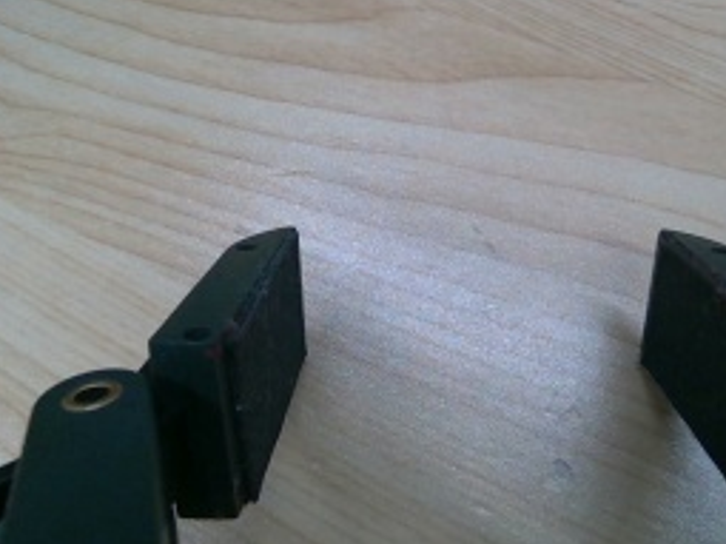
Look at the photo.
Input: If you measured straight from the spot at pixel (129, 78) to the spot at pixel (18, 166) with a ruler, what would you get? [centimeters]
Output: 3.0 centimeters.
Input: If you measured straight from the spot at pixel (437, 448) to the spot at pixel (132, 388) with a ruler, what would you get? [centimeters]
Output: 5.1 centimeters.
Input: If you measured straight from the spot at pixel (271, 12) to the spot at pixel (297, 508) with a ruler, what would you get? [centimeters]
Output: 11.2 centimeters.
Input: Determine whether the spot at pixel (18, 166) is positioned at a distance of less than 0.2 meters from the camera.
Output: Yes.
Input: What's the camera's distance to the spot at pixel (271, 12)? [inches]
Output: 5.9 inches.
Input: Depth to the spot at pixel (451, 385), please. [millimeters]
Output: 103 millimeters.
